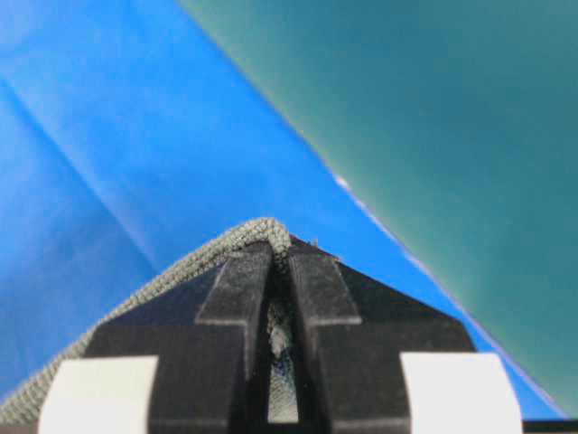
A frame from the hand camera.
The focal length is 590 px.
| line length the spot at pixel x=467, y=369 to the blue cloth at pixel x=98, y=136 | 15.2 inches |
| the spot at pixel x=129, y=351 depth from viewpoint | 3.1 inches |
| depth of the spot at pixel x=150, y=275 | 14.8 inches |
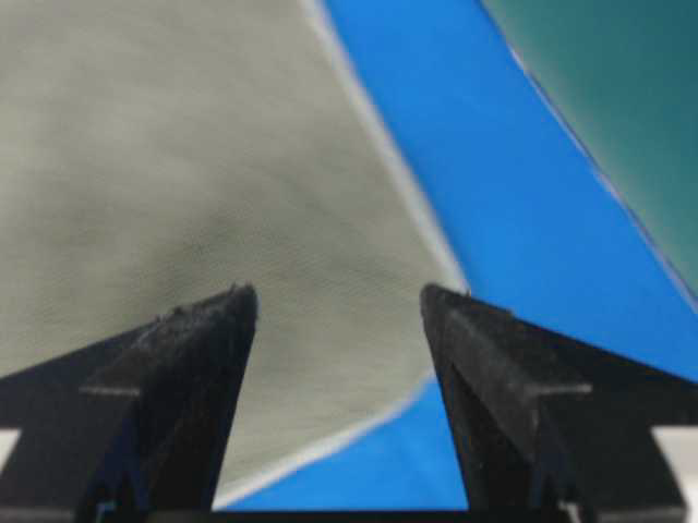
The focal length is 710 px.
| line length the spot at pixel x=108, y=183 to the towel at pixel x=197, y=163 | 1.4 inches |
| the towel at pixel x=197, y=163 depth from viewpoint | 11.5 inches |
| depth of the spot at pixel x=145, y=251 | 10.9 inches |
